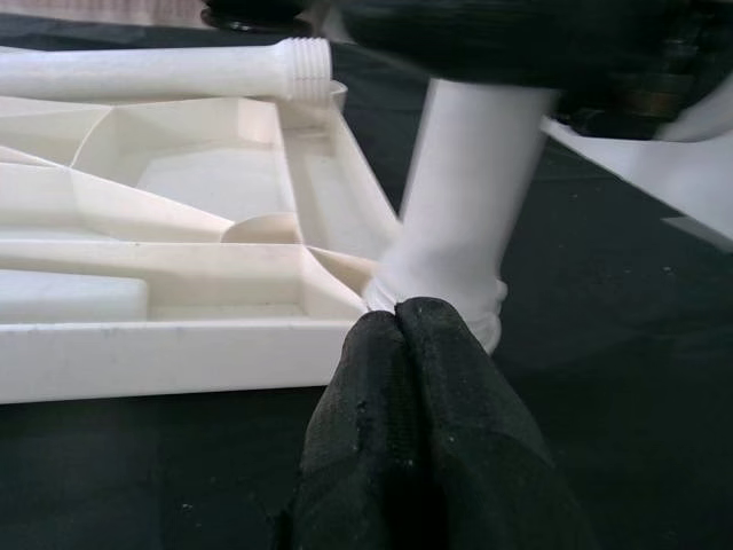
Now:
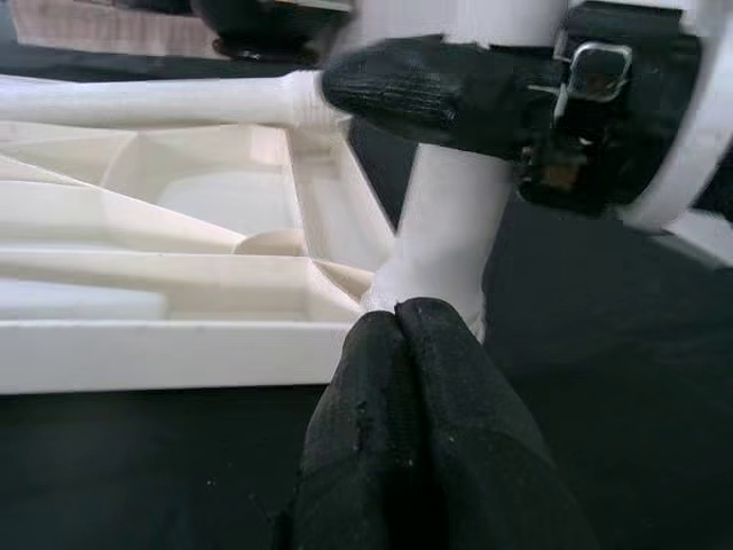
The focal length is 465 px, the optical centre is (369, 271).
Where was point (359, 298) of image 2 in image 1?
[360, 290]
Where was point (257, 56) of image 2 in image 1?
[247, 28]
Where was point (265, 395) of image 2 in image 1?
[251, 400]
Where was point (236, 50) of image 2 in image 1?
[225, 21]
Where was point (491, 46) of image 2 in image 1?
out of view
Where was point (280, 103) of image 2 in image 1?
[269, 74]
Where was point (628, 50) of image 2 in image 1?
out of view
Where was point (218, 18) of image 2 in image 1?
out of view
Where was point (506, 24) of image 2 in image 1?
out of view
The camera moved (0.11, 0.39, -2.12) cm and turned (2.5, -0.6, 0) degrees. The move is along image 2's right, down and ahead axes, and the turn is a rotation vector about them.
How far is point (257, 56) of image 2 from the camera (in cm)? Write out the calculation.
Match in image 1: (247, 28)
Lens distortion: small
With the camera's turn undone = (247, 28) rotated by (-2.5, 0.6, 0) degrees = (255, 54)
Shift in x = 255 - 257 = -2 px, too small to triangulate
Depth by eye ~ 103.5 cm
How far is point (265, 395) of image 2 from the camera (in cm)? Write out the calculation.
Match in image 1: (251, 400)
Lens distortion: small
With the camera's turn undone = (251, 400) rotated by (-2.5, 0.6, 0) degrees = (255, 422)
Shift in y = 422 - 395 = 27 px
Pixels from centre = 422 - 271 = 151 px
Depth = (focal length * move down - pixels from centre * move ahead) / shift = (465 * 0.39 - 151 * (-2.12)) / 27 = (181.35 - (-320.12)) / 27 = 501.47 / 27 = 18.6 cm
